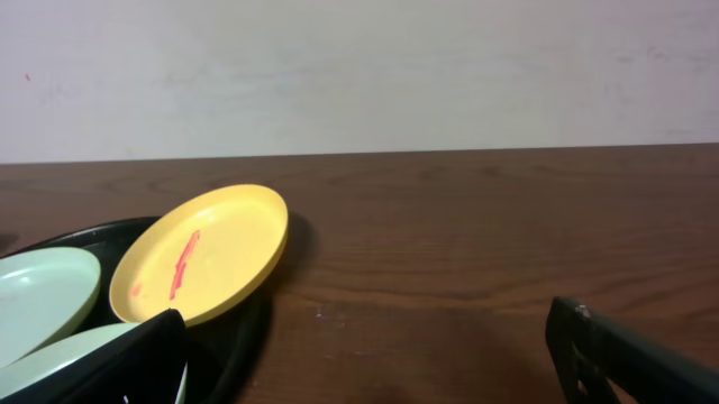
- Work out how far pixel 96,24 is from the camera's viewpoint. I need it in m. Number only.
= 0.574
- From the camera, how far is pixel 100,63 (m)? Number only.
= 0.605
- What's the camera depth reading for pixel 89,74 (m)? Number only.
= 0.618
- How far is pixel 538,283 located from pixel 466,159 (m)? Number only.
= 0.280
